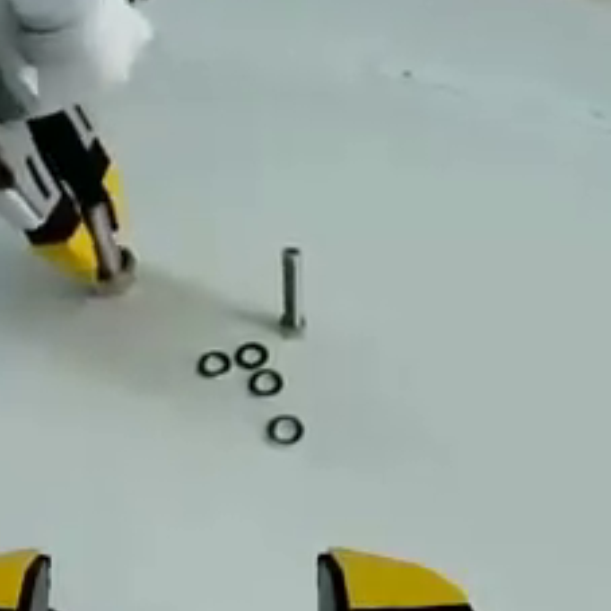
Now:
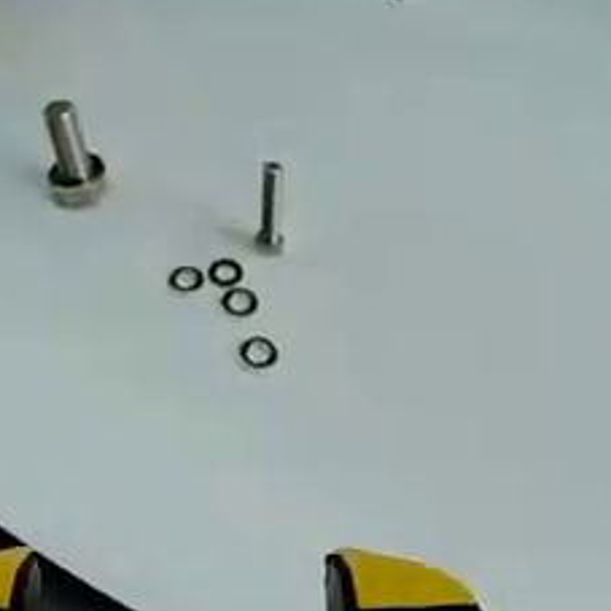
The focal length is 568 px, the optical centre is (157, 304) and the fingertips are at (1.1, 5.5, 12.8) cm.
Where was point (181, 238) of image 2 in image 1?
[208, 325]
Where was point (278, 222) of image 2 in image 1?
[300, 305]
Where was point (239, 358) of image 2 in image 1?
[267, 436]
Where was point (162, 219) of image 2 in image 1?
[190, 307]
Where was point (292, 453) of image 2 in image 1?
[318, 523]
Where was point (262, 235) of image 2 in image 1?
[285, 318]
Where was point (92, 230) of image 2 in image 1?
[123, 320]
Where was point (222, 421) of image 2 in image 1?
[250, 496]
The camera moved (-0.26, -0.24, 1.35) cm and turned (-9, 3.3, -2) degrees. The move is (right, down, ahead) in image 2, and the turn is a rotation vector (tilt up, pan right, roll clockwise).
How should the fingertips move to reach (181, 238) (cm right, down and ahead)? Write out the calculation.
In image 1: (208, 325)
Lens distortion: small
Without the rotation = (208, 325) rotated by (9, -3.3, 2) degrees = (176, 237)
Parallax in x = 176 - 181 = -5 px, too small to triangulate
Depth: about 33.0 cm
Right of the camera = (x - centre x) * depth / focal length = (181 - 157) * 33.0 / 568 = 1.4 cm
Down from the camera = (y - centre y) * depth / focal length = (238 - 304) * 33.0 / 568 = -3.8 cm
Offset = (right, down, depth) - fingertips = (1.4, -3.8, 33.0) - (1.1, 5.5, 12.8) = (0.3, -9.3, 20.2) cm
Between the fingers? no
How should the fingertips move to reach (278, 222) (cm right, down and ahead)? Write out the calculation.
In image 1: (300, 305)
Lens distortion: small
Without the rotation = (300, 305) rotated by (9, -3.3, 2) degrees = (268, 220)
Parallax in x = 268 - 278 = -10 px
Pixels from centre = 268 - 157 = 111 px
Depth = (focal length * move right - pixels from centre * move ahead) / parallax = (568 * (-0.26) - 111 * 1.35) / (-10) = (-147.68 - 149.85) / (-10) = -297.53 / (-10) = 29.8 cm
Right of the camera: about 6.5 cm
Down from the camera: about -4.4 cm
Offset = (right, down, depth) - fingertips = (6.5, -4.4, 29.8) - (1.1, 5.5, 12.8) = (5.4, -9.9, 17.0) cm
Between the fingers? no
